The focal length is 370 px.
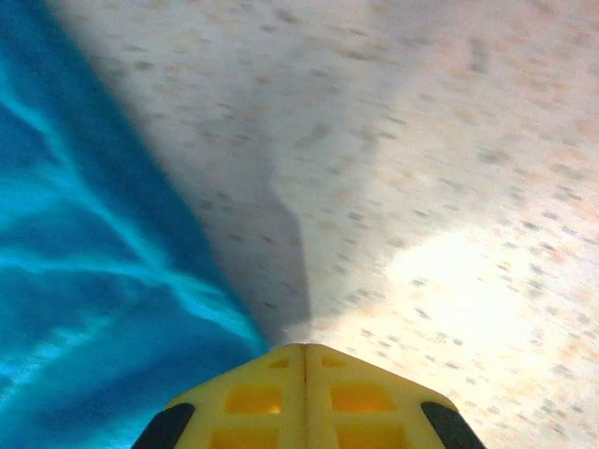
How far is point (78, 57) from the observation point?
8.3 centimetres

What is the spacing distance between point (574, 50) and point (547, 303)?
68 mm

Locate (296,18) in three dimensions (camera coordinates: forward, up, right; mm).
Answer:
(83, 48, -1)

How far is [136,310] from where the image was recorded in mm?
94

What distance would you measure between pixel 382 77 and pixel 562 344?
3.80 inches

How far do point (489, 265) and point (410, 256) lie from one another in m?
0.02

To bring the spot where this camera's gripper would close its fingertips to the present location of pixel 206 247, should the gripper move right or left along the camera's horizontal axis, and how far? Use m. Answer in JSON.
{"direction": "left", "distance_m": 0.026}

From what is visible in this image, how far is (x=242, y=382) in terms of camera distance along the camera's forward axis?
71 millimetres

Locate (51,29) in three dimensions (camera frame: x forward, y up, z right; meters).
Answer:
(0.081, 0.044, -0.056)

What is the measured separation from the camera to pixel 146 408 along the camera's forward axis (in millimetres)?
98

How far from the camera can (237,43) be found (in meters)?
0.08

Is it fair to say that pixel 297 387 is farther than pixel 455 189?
No

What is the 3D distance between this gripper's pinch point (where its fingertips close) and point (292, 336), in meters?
0.01

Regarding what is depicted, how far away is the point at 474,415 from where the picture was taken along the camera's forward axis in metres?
0.12

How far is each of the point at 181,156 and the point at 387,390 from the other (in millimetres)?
70

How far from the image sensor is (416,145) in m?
0.09

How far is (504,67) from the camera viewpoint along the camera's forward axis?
8.8 centimetres

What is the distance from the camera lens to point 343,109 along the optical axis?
8.9 centimetres

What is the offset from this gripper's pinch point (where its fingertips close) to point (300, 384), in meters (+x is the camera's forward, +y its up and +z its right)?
(-0.023, 0.005, -0.001)

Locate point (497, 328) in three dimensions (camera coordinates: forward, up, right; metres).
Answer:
(0.108, -0.030, 0.058)

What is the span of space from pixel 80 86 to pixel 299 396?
3.27 inches

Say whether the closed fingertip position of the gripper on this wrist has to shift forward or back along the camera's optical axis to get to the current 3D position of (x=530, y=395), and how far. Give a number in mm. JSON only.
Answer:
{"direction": "forward", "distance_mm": 22}

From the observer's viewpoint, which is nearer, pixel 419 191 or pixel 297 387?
pixel 297 387

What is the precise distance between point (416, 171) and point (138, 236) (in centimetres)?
7.1
